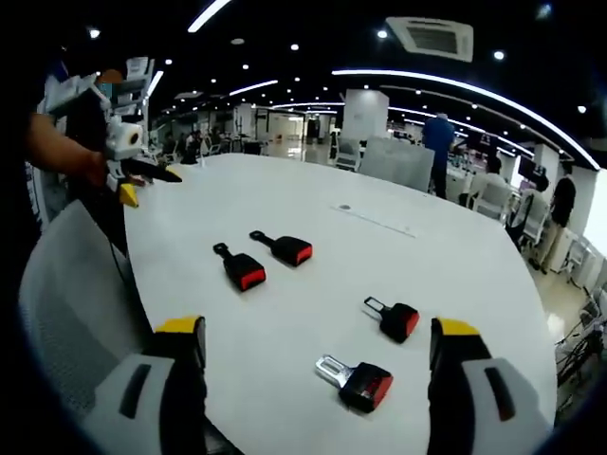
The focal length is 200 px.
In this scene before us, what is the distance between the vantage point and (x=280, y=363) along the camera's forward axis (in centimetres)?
19.6

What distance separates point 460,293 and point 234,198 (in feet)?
2.444

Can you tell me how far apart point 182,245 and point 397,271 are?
477mm

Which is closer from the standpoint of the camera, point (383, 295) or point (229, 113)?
point (383, 295)

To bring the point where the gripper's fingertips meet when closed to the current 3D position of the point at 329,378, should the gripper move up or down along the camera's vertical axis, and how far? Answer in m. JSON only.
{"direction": "down", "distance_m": 0.101}

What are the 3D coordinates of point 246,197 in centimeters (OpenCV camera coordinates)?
(-23.9, -13.2, 71.0)

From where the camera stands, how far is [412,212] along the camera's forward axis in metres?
0.663

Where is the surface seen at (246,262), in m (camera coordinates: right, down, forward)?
(-0.109, 0.049, 0.324)

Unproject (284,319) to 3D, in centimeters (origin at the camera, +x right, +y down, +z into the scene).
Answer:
(-3.6, 12.0, 25.7)

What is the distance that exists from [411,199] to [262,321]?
81.3cm

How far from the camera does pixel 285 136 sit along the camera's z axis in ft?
20.021

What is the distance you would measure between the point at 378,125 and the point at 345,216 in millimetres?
4893

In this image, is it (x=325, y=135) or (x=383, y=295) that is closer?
(x=383, y=295)

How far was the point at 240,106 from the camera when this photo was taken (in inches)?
224.50

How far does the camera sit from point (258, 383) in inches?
6.66

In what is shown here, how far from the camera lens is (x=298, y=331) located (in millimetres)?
241

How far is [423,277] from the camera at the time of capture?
344mm

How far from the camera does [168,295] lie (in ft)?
0.869

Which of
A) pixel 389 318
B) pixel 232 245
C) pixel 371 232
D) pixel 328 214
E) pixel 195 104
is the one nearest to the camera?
pixel 389 318

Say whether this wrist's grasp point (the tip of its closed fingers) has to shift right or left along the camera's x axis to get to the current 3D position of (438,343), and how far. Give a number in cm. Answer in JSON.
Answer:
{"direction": "right", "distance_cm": 4.3}

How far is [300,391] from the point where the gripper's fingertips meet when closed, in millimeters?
116

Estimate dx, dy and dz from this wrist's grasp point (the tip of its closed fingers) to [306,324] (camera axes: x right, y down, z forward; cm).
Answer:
(-0.9, 6.3, 12.7)

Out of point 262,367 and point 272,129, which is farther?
point 272,129

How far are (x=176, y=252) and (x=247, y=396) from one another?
347mm

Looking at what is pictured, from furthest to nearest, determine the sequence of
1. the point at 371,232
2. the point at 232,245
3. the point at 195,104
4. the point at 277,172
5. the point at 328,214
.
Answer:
1. the point at 195,104
2. the point at 277,172
3. the point at 328,214
4. the point at 371,232
5. the point at 232,245

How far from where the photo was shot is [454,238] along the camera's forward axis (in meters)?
0.500

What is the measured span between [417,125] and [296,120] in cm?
407.2
